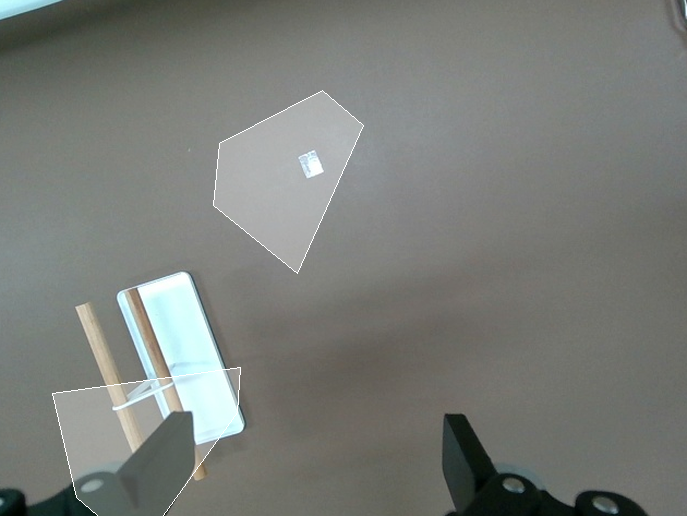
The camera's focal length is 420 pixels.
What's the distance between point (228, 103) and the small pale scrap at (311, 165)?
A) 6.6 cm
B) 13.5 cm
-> B
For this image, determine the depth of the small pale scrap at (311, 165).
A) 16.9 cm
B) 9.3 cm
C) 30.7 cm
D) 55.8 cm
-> D
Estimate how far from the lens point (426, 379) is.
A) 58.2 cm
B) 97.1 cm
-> A
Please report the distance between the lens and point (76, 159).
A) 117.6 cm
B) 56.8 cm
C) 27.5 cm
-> B
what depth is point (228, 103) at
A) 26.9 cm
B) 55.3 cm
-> B
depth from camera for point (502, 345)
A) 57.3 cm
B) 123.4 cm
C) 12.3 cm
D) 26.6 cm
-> A
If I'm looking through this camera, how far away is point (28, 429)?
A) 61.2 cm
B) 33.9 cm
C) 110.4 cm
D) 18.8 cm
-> A
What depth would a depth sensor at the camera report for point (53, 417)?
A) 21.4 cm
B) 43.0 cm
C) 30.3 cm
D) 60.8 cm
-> D
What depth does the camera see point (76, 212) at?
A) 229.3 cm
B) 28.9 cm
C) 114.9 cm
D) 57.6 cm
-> D
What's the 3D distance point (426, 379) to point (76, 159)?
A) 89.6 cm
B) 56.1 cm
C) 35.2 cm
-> B
